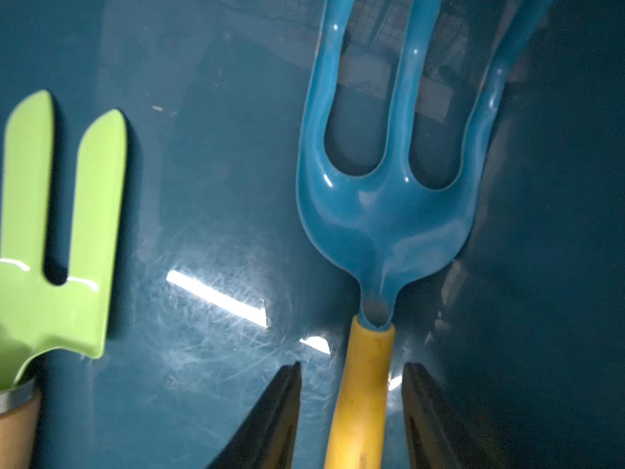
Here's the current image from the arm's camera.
Operator: Estimate the sideways and vertical offset of the green fork from the gripper's line of sight.
[A] 11.0 cm right / 4.7 cm up [B] 11.0 cm left / 4.7 cm up [C] 11.0 cm left / 4.7 cm down [D] 11.0 cm right / 4.7 cm down
Robot: B
Operator: The gripper must shift which way to line up with the hand rake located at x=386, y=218, left or right?
[A] left [B] right
Robot: B
Operator: How far left or right of the fingertips is the storage box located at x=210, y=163?
[A] 5.1 cm left [B] 5.1 cm right
Robot: A
Operator: I'm the arm. In my wrist camera, how far is the storage box above or below where I'm pointing?
[A] 6.6 cm up [B] 6.6 cm down
Robot: A
Operator: Is the storage box still farther away than 2.5 cm along the line the tool tip is pointing?
[A] Yes [B] No
Robot: A
